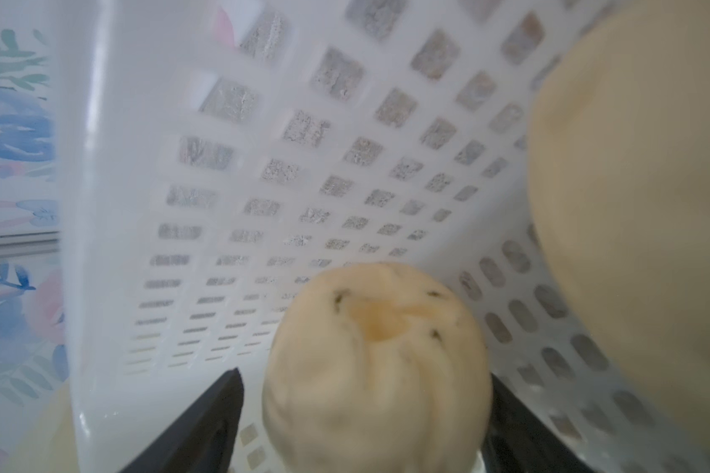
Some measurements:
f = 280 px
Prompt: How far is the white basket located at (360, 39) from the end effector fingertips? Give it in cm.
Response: I'd put it at 9.3 cm.

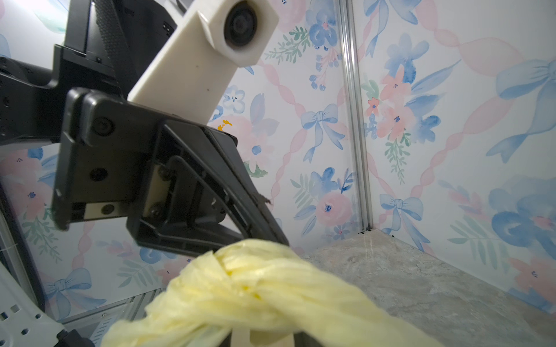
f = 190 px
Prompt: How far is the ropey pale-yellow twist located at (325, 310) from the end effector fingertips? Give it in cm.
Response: I'd put it at 3.6 cm.

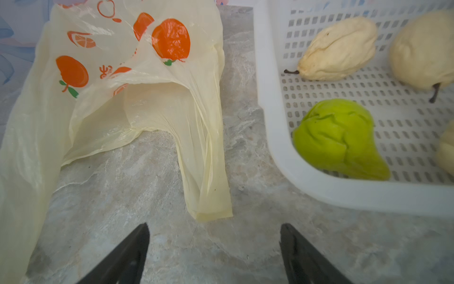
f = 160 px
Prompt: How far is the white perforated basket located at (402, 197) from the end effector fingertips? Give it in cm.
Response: I'd put it at 9.7 cm.

